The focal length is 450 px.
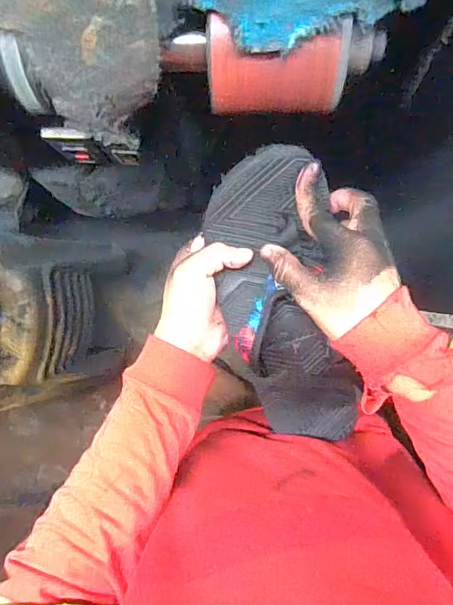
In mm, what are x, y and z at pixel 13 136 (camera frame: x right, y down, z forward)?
(-352, -273, 733)

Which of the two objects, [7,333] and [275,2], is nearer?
[275,2]

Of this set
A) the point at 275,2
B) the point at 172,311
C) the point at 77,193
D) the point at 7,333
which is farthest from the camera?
the point at 77,193

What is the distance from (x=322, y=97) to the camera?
340mm

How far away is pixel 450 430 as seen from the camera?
1.010ft

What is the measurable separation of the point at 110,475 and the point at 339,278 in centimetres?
22.9

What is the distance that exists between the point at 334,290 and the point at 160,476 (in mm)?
201

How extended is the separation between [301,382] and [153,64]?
0.294m

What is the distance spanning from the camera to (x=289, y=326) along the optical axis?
1.303 ft

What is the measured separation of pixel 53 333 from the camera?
2.617 feet

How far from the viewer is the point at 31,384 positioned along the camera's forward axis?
781 millimetres

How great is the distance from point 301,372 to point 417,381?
0.410 ft

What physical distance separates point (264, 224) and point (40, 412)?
2.106 ft

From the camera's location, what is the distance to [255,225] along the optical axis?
0.372 metres

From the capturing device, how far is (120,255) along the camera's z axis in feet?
2.903

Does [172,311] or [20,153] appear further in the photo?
[20,153]

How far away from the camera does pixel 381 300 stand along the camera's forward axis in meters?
0.311

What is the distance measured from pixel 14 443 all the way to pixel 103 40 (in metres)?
0.703

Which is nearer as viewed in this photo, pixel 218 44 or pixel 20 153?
pixel 218 44

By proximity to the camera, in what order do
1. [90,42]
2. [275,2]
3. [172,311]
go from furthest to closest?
[172,311]
[90,42]
[275,2]

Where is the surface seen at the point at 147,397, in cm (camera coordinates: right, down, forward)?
(-6.4, 7.7, 36.6)

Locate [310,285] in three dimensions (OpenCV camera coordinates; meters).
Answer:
(0.061, -0.013, 0.326)

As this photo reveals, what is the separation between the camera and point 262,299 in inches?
14.21
